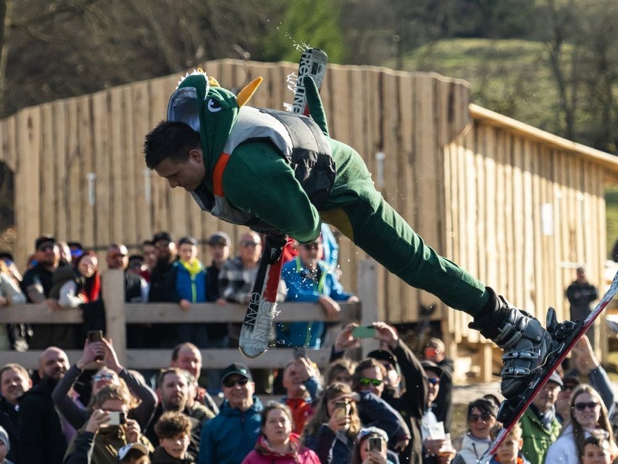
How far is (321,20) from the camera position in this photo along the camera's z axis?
61.4 m

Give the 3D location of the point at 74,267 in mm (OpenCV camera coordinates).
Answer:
(-2061, 308, 22396)

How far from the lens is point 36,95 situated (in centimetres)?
5644

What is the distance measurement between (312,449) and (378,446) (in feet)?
3.03

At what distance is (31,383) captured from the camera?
17.4 metres

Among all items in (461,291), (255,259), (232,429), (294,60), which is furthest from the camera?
(294,60)

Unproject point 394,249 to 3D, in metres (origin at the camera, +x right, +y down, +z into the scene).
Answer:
(0.41, 0.09, 12.30)

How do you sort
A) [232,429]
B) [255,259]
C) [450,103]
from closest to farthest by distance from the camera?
[232,429] < [255,259] < [450,103]

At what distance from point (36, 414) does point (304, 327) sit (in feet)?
15.4

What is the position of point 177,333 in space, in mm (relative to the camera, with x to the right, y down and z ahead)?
(-1066, 818, 20667)

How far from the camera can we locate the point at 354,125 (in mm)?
32097

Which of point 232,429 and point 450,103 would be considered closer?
point 232,429

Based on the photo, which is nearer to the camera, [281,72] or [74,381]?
[74,381]

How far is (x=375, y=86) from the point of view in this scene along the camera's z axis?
106 feet

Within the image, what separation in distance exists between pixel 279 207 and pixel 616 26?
52.2 meters

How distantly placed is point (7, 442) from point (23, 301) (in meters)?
4.38

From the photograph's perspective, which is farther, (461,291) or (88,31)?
(88,31)

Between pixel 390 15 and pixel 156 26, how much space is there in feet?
66.1

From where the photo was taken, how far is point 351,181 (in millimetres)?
12181

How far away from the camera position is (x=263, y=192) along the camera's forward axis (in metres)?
11.0

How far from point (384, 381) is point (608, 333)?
18.5m

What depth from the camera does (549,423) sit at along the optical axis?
53.8 ft

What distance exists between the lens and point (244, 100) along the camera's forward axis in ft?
38.9
